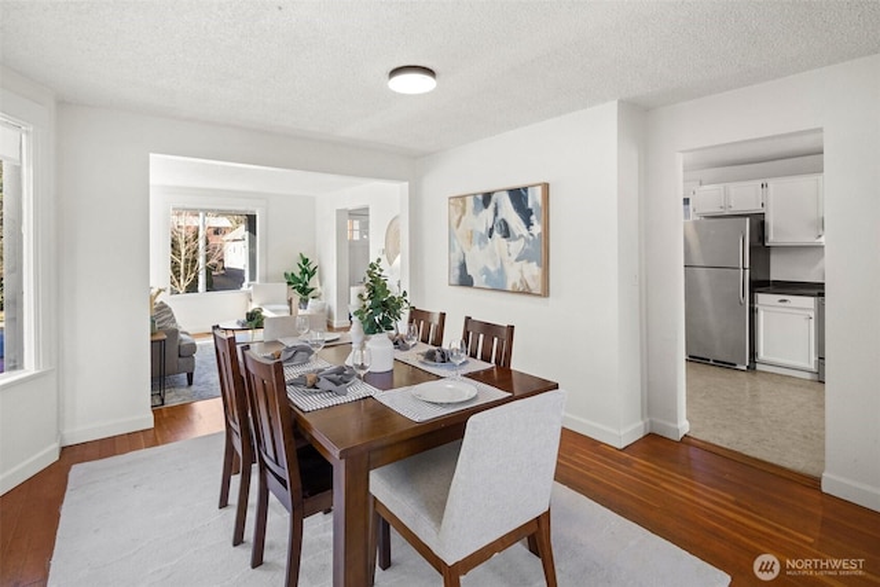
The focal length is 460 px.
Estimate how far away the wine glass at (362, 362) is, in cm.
226.2
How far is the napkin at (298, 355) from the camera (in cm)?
248.2
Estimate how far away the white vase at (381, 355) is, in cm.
233.8
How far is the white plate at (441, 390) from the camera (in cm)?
197.5
